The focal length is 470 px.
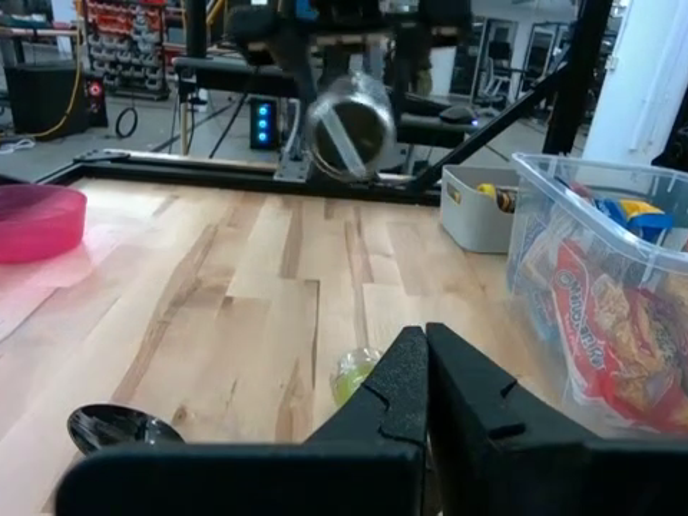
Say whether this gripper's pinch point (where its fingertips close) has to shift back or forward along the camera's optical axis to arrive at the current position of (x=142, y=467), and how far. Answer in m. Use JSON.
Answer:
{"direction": "back", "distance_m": 0.071}

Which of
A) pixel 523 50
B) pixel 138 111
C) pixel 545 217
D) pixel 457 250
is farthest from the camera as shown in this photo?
pixel 138 111

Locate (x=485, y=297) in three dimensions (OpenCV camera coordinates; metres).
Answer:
(0.149, 0.042, 0.479)

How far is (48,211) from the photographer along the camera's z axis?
526 millimetres

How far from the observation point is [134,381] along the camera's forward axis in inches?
12.66

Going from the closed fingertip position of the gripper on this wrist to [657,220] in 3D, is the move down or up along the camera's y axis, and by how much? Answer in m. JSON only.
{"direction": "up", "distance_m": 0.049}

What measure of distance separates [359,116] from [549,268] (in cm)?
19.6

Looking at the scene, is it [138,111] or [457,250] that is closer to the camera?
[457,250]

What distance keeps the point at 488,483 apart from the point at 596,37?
30.42 inches

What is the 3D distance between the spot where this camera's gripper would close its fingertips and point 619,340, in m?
0.244

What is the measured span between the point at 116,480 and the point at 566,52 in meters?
0.799

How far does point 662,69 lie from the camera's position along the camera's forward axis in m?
2.500

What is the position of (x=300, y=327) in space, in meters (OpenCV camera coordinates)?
(-0.037, 0.060, 0.401)

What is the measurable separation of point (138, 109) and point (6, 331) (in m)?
4.738

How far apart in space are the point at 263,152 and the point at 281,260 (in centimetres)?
338.0

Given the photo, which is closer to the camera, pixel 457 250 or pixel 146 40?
pixel 457 250

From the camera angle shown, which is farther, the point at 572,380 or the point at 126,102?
the point at 126,102

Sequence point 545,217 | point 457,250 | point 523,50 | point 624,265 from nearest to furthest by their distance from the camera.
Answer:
point 624,265 → point 545,217 → point 457,250 → point 523,50

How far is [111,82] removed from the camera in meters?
4.384

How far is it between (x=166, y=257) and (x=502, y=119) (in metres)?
0.536

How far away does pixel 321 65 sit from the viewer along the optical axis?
360 millimetres

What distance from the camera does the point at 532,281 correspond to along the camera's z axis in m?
0.406

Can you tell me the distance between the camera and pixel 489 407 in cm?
6.4

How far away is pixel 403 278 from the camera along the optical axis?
0.502 m

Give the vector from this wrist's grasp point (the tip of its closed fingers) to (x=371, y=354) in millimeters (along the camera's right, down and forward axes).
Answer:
(4, 56, 258)

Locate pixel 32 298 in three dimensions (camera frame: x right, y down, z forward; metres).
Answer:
(-0.264, 0.035, 0.411)

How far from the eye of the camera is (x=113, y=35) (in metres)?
4.188
